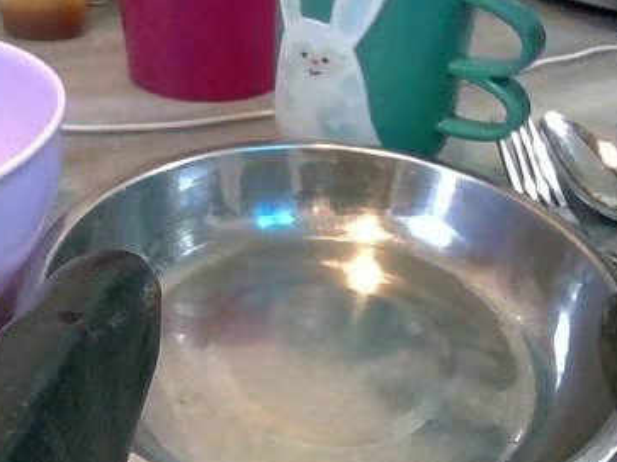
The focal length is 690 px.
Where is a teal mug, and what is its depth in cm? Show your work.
Location: (381, 0)
Endpoints: (280, 29), (541, 48)
Size in pixels = √((541 - 280)² + (48 - 29)²) = 262 px
True size ≈ 9.3 cm
Depth = focal length · true size / size in pixels = 690 · 9.3 / 262 = 24.5 cm
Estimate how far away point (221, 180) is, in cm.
23.2
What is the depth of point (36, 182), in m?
0.16
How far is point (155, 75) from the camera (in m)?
0.35
